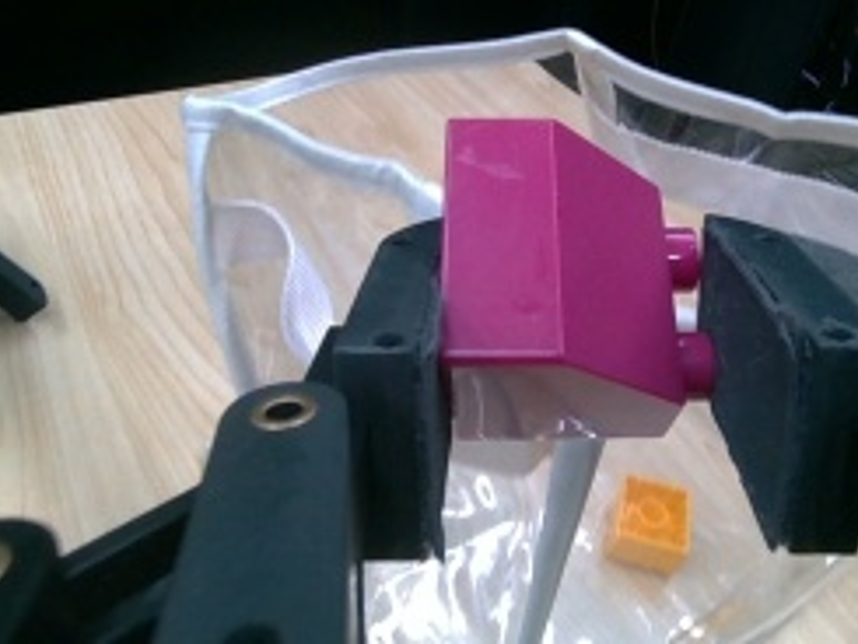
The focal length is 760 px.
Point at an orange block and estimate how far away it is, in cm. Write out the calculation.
Position in the image: (649, 512)
Edges: (641, 566), (661, 485)
Size in the image = sqrt((661 - 641)^2 + (566 - 485)^2) = 83 px
True size ≈ 3.7 cm
Depth = focal length * true size / size in the image = 760 * 3.7 / 83 = 33.9 cm
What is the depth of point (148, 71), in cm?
145.1
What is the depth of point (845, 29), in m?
1.861
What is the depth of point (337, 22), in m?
1.569
